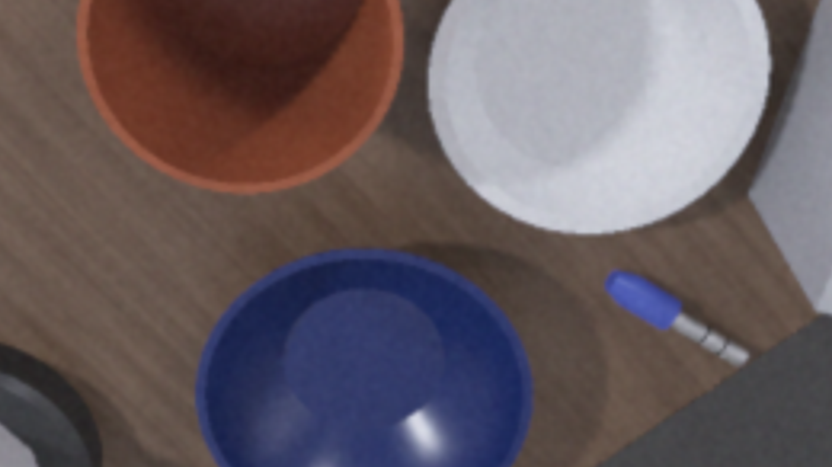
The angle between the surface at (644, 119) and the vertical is 90 degrees.
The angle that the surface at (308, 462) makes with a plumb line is 49 degrees.
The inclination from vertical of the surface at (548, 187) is 31 degrees.
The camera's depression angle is 65 degrees.
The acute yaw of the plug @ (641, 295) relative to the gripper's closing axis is 32 degrees.
